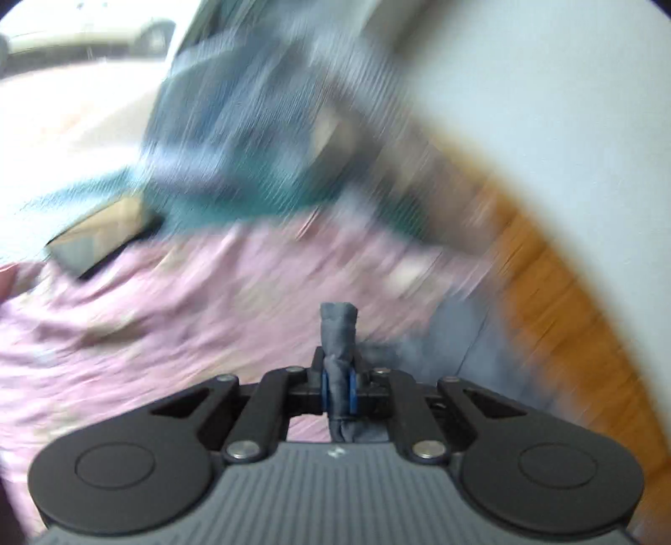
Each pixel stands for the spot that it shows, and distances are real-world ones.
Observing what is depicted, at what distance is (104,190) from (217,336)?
0.978 feet

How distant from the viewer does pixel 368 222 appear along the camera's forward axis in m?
0.580

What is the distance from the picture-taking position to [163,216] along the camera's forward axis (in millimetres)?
383

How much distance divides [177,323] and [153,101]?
428mm

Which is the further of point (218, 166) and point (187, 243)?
point (218, 166)

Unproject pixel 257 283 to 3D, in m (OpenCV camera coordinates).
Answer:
(-0.101, 0.002, 0.386)

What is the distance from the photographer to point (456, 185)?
1.819 feet

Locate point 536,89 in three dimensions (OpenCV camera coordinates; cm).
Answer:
(39.2, -38.0, 43.7)

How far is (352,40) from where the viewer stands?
20.52 inches

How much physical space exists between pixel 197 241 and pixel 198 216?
0.056 metres

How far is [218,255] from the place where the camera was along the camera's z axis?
37.5cm

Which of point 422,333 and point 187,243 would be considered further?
point 422,333

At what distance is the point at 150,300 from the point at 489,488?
331 millimetres

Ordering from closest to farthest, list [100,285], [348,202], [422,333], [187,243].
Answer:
[100,285] < [187,243] < [422,333] < [348,202]

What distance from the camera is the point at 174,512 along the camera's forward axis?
0.120 ft

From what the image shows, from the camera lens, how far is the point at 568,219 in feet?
1.545

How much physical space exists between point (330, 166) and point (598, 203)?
0.528 metres

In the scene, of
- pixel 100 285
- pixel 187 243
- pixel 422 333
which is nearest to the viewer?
pixel 100 285

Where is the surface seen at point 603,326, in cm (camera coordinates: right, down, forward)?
(53.0, 9.0, 45.1)

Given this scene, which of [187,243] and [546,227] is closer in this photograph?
[187,243]

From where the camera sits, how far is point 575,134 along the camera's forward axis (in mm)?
413

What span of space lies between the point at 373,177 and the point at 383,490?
0.604 m

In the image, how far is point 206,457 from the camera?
53 millimetres
